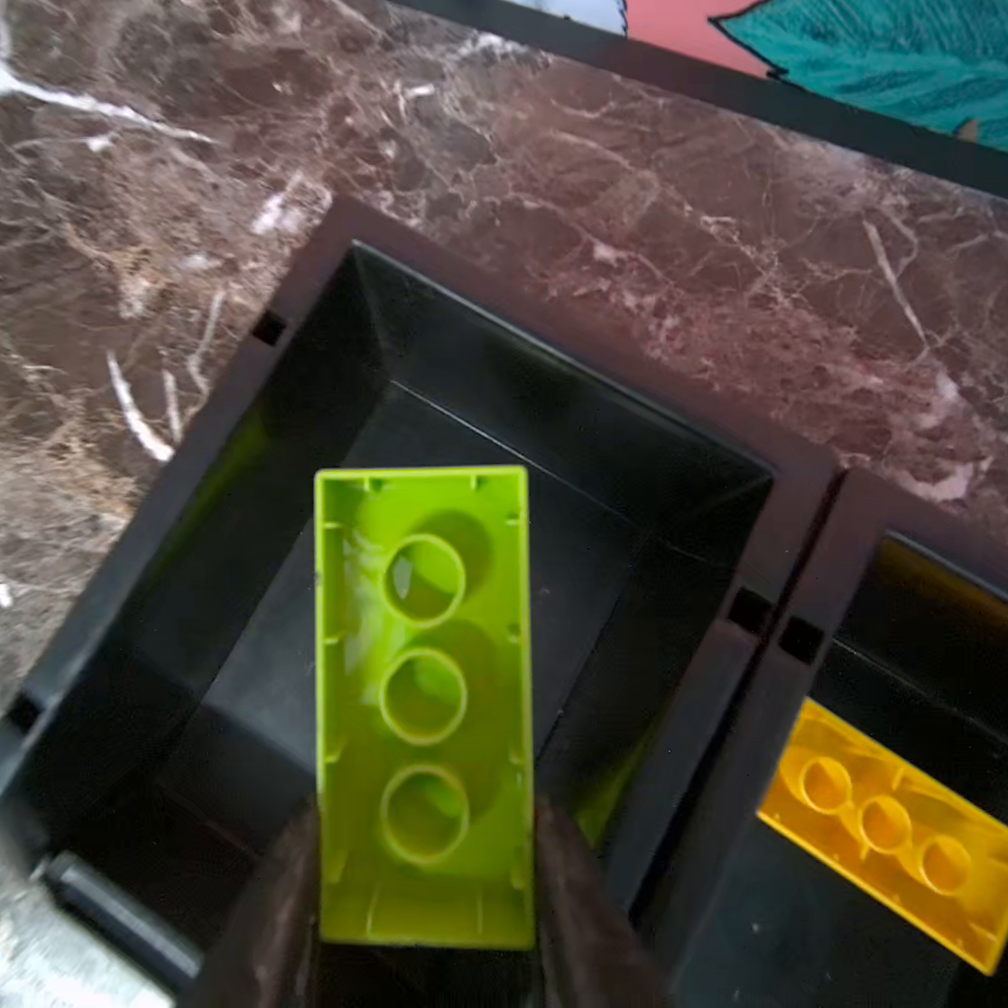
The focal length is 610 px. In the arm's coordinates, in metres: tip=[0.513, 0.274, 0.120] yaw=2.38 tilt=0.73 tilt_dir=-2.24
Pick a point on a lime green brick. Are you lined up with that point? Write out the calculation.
Lime green brick: at (422, 704)
Going straight down, the gripper lands at: (413, 831)
Offset right in the picture ≈ 0.003 m
Offset up in the picture ≈ 0.018 m
Picture right, in the arm's axes = (cos(yaw), sin(yaw)) = (cos(2.38), sin(2.38)) = (-0.724, 0.690)
Picture up, in the arm's axes = (-sin(yaw), cos(yaw)) = (-0.690, -0.724)
Move = offset right × picture right + offset up × picture up = 0.003 × (-0.724, 0.690) + 0.018 × (-0.690, -0.724) = (-0.015, -0.011) m
New position = tip + move = (0.513, 0.274) + (-0.015, -0.011) = (0.498, 0.263) m
Length of the move = √((-0.015)² + (-0.011)²) = 0.019 m
Lined up (within 0.02 m)? 0.019 < 0.02, so yes
